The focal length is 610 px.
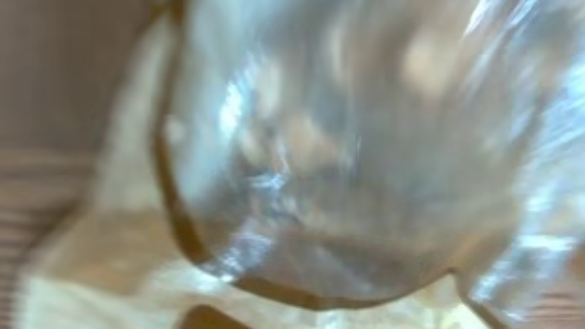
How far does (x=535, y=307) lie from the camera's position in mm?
193

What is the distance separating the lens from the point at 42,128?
16.4 cm

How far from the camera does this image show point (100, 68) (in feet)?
0.52

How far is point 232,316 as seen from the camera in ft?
0.46

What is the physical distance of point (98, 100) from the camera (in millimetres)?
161

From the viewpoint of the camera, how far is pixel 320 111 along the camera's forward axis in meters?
0.15

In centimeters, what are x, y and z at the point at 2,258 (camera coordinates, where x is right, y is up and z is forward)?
(-8.7, -2.8, 17.9)

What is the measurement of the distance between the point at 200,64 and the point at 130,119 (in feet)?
0.09

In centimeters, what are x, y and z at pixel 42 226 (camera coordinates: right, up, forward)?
(-7.3, -1.8, 17.5)

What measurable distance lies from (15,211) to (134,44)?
0.06 metres

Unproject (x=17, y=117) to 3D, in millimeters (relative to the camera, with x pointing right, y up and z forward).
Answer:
(-73, 12, 162)

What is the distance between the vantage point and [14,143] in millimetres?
165

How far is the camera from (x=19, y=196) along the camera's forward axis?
0.17 m

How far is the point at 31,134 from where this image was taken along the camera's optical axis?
164 millimetres
